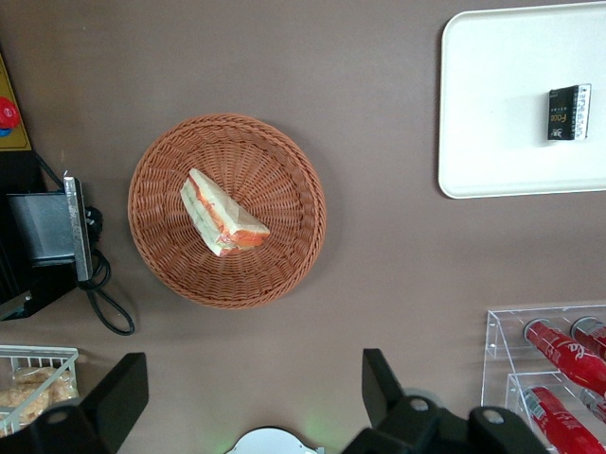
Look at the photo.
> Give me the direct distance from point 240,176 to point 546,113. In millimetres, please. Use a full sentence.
From point 240,176 to point 546,113 it is 474mm.
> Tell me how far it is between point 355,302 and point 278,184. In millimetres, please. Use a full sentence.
The distance from point 355,302 to point 278,184 is 242mm.
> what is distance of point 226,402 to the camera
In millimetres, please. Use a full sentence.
Seen from the camera, point 226,402 lies at a depth of 691mm.
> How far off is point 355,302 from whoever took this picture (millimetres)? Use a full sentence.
The distance between the lens and point 355,302 is 636mm.
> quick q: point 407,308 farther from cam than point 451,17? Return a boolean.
True
